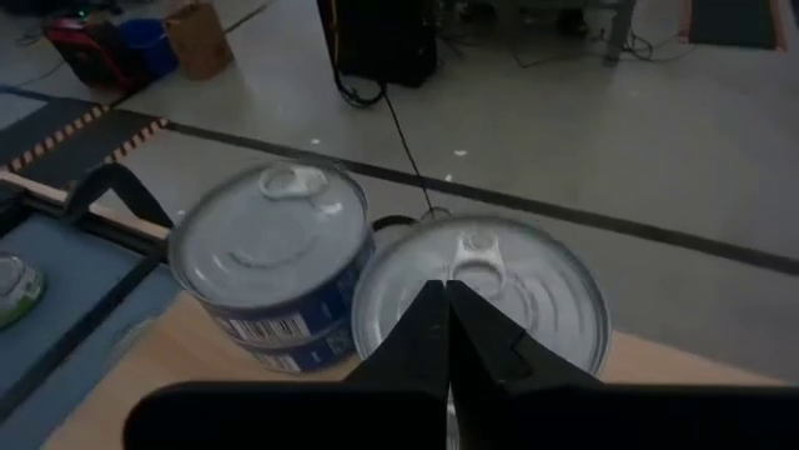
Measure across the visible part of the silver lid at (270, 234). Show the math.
Actual span ≈ 8.3 cm
Opposite edges: (183, 283), (357, 186)
Span in pixels = √((357 - 183)² + (283 - 186)²) = 199 px
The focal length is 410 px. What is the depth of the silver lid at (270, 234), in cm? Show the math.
Distance from the camera = focal length · actual span / span in pixels = 410 · 8.3 / 199 = 17.1 cm
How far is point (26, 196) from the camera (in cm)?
52.7
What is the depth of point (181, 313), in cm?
22.5
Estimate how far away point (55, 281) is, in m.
0.443
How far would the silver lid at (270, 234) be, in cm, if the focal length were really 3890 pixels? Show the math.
Distance from the camera = focal length · actual span / span in pixels = 3890 · 8.3 / 199 = 162.2 cm
